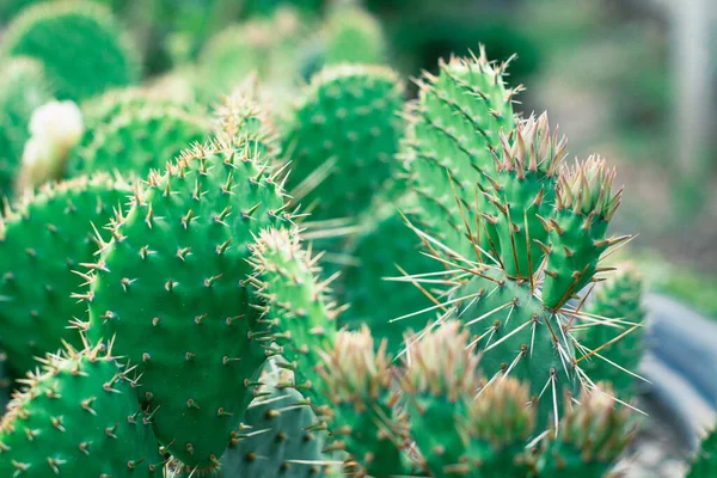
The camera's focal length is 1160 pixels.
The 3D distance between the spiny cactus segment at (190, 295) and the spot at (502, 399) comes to 14.3 centimetres.
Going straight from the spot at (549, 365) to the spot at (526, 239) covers 5.0 centimetres.
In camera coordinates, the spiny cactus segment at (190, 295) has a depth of 45.8 centimetres.
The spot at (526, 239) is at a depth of 45.8 centimetres.
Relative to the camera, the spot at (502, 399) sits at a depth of 37.3 centimetres.
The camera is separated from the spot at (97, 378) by 45.3 centimetres.
